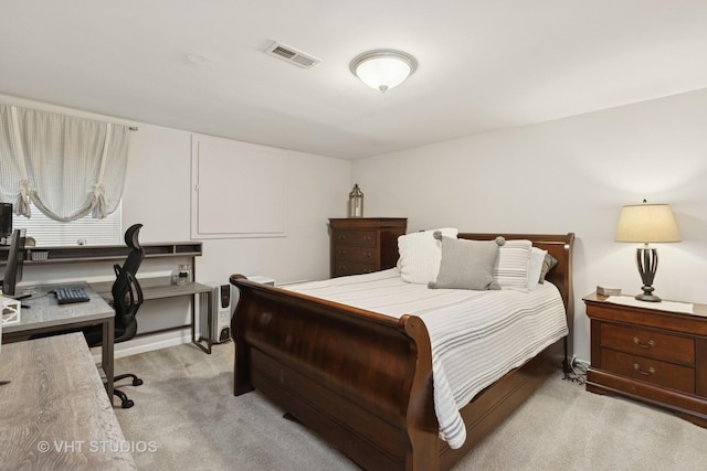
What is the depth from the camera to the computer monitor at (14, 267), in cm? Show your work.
Opposite edges: (20, 229), (8, 295)
Real size across the view ≈ 38.8 cm
Size in pixels = √((20 − 8)² + (295 − 229)²) = 67 px
Focal length ≈ 350 px
Distance = focal length × real size / size in pixels = 350 × 38.8 / 67 = 202.7 cm
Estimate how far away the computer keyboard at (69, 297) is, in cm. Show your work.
Opposite edges: (54, 297), (87, 293)
Real size across the view ≈ 21.7 cm
Size in pixels = √((87 − 54)² + (297 − 293)²) = 33 px
Distance = focal length × real size / size in pixels = 350 × 21.7 / 33 = 230.2 cm
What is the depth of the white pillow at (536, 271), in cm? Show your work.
Opposite edges: (540, 248), (528, 289)
Real size across the view ≈ 35.0 cm
Size in pixels = √((540 − 528)² + (289 − 248)²) = 43 px
Distance = focal length × real size / size in pixels = 350 × 35.0 / 43 = 284.9 cm
